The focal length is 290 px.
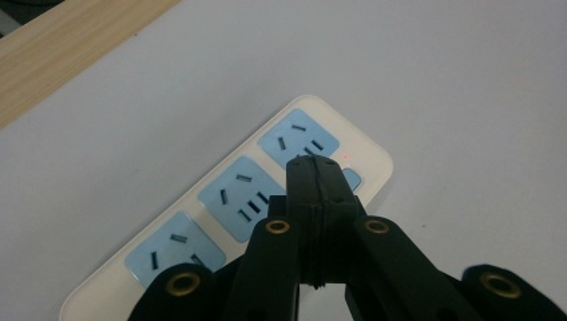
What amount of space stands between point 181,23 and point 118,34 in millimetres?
61

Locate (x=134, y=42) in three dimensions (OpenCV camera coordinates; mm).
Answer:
(-113, -90, 218)

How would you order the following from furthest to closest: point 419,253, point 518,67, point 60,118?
point 518,67
point 60,118
point 419,253

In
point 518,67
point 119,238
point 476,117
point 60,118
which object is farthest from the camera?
point 518,67

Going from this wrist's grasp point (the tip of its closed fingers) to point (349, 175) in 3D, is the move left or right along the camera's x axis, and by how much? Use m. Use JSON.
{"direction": "right", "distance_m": 0.026}

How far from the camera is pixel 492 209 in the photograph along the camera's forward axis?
0.607 ft

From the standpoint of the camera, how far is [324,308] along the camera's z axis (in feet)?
0.512

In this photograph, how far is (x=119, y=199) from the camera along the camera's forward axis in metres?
0.171

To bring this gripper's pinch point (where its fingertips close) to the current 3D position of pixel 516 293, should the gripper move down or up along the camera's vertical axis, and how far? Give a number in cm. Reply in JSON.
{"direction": "down", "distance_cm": 1.7}

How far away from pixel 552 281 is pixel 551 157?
0.087m

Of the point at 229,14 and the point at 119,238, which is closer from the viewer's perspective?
the point at 119,238

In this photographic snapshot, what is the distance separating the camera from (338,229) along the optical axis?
8.0 centimetres

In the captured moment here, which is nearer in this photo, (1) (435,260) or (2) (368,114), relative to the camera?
(1) (435,260)

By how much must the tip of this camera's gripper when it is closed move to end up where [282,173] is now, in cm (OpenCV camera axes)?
(-1.0, -0.1, 3.9)

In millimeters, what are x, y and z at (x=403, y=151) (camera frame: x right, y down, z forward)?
(81, -6, 197)

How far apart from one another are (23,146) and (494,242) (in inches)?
11.72

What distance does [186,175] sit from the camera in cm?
18.0

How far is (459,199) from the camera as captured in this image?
0.610 feet

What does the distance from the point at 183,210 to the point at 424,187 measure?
148 millimetres

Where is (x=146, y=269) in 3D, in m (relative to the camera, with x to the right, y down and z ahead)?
(-0.062, 0.049, 0.130)

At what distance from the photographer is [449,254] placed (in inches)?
6.76

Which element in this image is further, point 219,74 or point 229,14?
point 229,14

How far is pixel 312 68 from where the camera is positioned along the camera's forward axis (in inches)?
8.65

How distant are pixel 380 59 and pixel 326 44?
0.143 feet

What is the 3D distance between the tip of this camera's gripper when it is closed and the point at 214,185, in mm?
56

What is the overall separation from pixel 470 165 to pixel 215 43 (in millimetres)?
204

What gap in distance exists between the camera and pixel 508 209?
18.6 cm
